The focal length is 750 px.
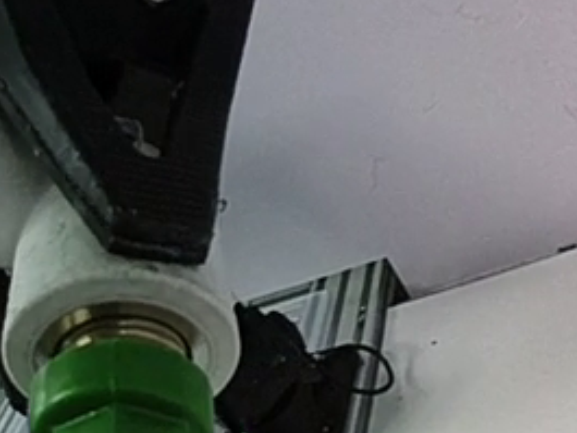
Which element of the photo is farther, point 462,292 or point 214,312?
point 462,292

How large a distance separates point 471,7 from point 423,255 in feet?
0.826

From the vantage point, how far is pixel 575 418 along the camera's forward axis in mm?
505

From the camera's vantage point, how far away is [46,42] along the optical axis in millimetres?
114

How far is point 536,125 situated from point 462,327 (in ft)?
0.600

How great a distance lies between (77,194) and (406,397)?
0.550 metres

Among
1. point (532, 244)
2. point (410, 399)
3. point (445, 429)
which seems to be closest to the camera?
point (445, 429)

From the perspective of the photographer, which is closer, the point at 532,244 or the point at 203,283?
the point at 203,283

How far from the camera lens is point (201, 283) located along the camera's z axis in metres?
0.105

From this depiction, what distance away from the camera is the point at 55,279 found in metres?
0.100

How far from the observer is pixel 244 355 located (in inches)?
20.50

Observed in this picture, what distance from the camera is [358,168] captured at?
0.665m

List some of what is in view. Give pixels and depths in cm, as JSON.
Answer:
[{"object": "collar", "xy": [120, 384], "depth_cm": 9.4}]

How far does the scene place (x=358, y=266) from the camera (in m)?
0.737

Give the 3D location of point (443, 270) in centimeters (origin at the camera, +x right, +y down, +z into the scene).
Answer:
(15.0, 5.1, 71.4)

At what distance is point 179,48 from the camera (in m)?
0.144

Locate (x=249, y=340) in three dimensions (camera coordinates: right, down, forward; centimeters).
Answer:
(-2.7, 8.7, 52.4)

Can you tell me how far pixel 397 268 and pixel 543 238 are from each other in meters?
0.146
